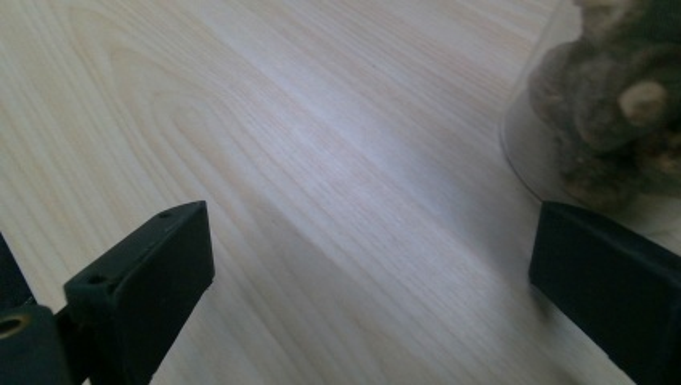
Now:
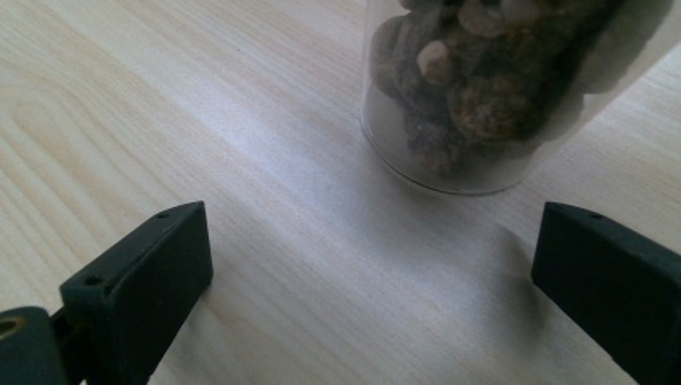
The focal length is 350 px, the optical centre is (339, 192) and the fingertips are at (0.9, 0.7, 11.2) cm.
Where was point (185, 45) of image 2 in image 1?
[322, 59]
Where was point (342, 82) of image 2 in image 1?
[481, 104]
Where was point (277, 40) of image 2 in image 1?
[412, 58]
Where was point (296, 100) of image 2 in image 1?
[433, 119]
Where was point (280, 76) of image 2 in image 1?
[416, 94]
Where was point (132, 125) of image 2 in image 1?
[276, 135]
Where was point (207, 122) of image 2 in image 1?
[347, 136]
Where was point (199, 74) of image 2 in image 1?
[337, 88]
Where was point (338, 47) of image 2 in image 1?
[474, 66]
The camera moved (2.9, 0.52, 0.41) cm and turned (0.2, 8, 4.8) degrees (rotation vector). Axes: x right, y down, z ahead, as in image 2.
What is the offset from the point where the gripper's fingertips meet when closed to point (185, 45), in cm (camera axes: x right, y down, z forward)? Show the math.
Same point in image 1: (322, 59)
Lens distortion: small
Without the rotation = (322, 59) rotated by (-0.2, -8, -4.8) degrees = (261, 62)
Parallax in x = 261 - 185 = 76 px
Pixels from centre = 261 - 339 = -78 px
Depth = (focal length × move right - pixels from centre × move ahead) / parallax = (350 × 2.9 - (-78) × 0.41) / 76 = (1015 - (-31.98)) / 76 = 1046.98 / 76 = 13.8 cm
Right of the camera = (x - centre x) × depth / focal length = (185 - 339) × 13.8 / 350 = -6.1 cm
Down from the camera = (y - centre y) × depth / focal length = (45 - 192) × 13.8 / 350 = -5.8 cm
From the fingertips = (right, down, depth) - fingertips = (-6.1, -5.8, 13.8) - (0.9, 0.7, 11.2) = (-7.0, -6.5, 2.6) cm
Is that point where the fingertips would close? no
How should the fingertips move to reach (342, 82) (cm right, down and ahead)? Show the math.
Same point in image 1: (481, 104)
Lens distortion: small
Without the rotation = (481, 104) rotated by (-0.2, -8, -4.8) degrees = (419, 100)
Parallax in x = 419 - 342 = 77 px
Pixels from centre = 419 - 339 = 80 px
Depth = (focal length × move right - pixels from centre × move ahead) / parallax = (350 × 2.9 - 80 × 0.41) / 77 = (1015 - 32.8) / 77 = 982.2 / 77 = 12.8 cm
Right of the camera = (x - centre x) × depth / focal length = (342 - 339) × 12.8 / 350 = 0.1 cm
Down from the camera = (y - centre y) × depth / focal length = (82 - 192) × 12.8 / 350 = -4.0 cm
From the fingertips = (right, down, depth) - fingertips = (0.1, -4.0, 12.8) - (0.9, 0.7, 11.2) = (-0.8, -4.7, 1.6) cm
Is that point where the fingertips would close? no
